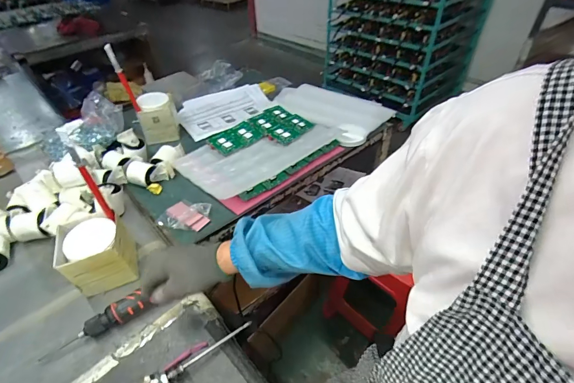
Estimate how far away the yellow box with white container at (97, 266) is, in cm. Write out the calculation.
Edges: (53, 257), (138, 257)
Real size ≈ 16.3 cm
Size in pixels = 138 - 53 = 85 px
Focal length ≈ 320 px
Depth = focal length × real size / size in pixels = 320 × 16.3 / 85 = 61.4 cm
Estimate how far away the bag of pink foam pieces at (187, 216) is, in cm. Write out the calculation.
Edges: (157, 218), (210, 221)
Real size ≈ 12.3 cm
Size in pixels = √((210 - 157)² + (221 - 218)²) = 53 px
Depth = focal length × real size / size in pixels = 320 × 12.3 / 53 = 74.3 cm
